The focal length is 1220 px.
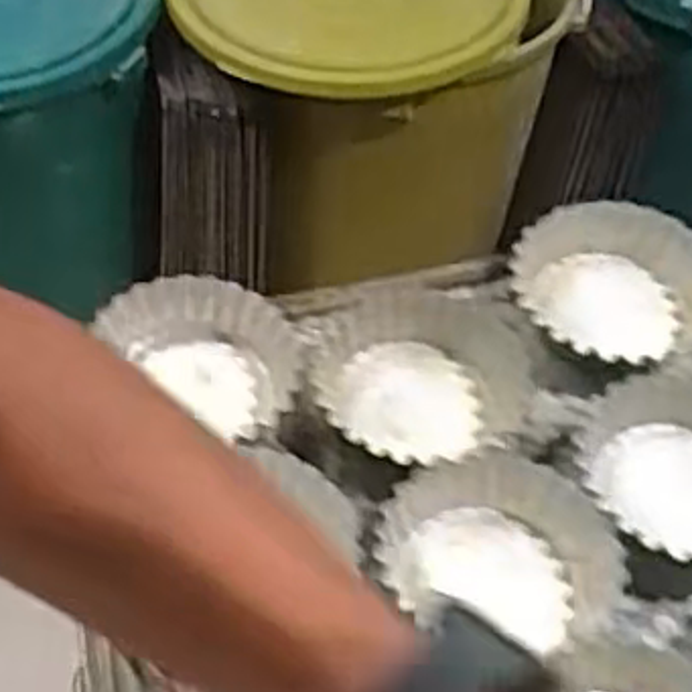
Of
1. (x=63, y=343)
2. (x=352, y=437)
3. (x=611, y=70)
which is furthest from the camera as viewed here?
(x=611, y=70)

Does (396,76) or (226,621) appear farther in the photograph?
(396,76)

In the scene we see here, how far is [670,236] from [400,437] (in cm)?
18.0

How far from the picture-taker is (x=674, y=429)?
0.587 m

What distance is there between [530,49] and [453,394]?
0.890 metres

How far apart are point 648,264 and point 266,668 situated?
41.7 cm

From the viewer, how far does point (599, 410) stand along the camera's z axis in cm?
58.6

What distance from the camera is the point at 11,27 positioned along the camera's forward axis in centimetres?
136.6

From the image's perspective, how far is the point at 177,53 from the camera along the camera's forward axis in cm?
139.4

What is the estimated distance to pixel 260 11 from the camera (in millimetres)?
1388

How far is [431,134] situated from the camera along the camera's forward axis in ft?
4.773

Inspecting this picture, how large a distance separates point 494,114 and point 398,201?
0.578 ft

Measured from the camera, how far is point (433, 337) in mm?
619

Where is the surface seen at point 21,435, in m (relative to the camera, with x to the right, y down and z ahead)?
(-0.083, 0.023, 0.306)

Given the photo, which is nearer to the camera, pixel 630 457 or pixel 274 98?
pixel 630 457

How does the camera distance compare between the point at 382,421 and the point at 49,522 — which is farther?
the point at 382,421

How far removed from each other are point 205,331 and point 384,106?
0.844 meters

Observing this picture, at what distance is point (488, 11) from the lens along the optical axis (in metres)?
1.418

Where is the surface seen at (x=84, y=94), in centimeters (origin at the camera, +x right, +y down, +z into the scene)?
(-28.5, -27.3, 132.8)

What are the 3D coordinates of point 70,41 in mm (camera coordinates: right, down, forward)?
(-307, -337, 1357)

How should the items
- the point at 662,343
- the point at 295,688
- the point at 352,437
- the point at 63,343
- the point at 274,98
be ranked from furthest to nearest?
the point at 274,98 → the point at 662,343 → the point at 352,437 → the point at 63,343 → the point at 295,688

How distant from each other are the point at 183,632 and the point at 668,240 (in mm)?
418

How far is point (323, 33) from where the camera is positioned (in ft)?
4.552
